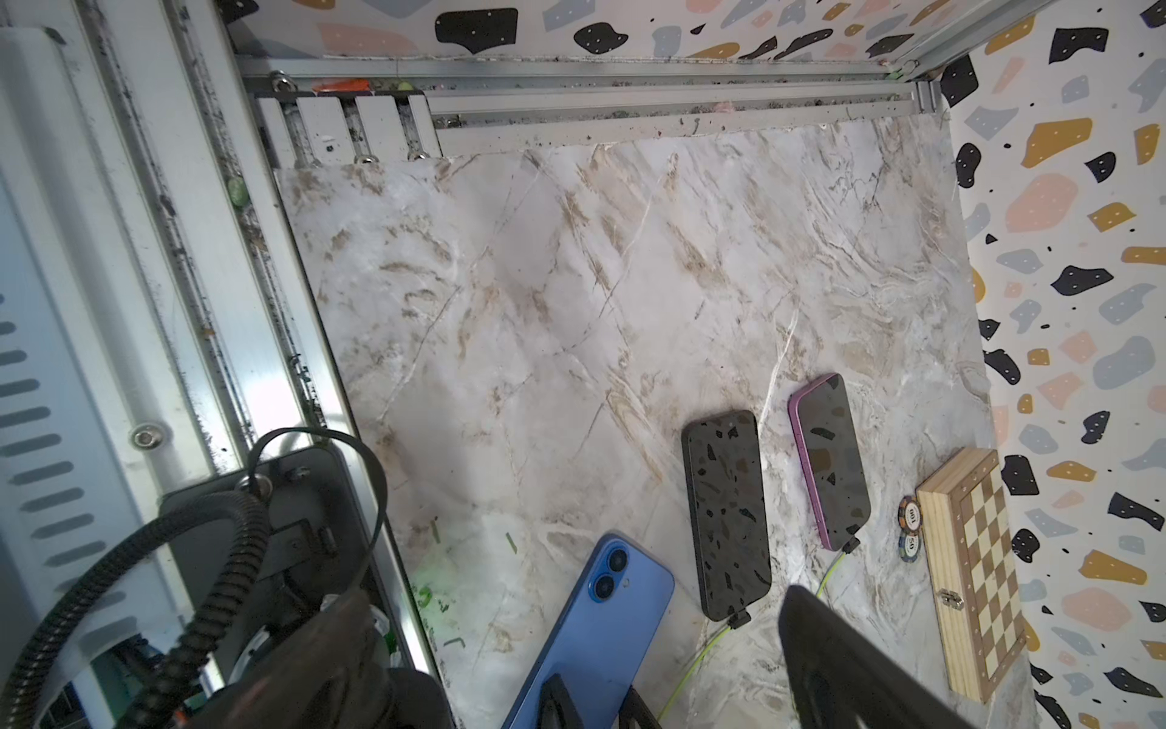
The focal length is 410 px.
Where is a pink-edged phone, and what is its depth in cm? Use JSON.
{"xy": [820, 406], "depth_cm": 36.3}
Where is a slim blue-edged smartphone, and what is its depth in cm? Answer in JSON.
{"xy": [613, 613], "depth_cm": 27.0}
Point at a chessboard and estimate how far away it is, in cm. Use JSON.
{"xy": [961, 494], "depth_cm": 43.3}
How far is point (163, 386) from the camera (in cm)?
18.1
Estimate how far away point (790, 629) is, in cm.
9.1
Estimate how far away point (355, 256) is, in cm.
21.6
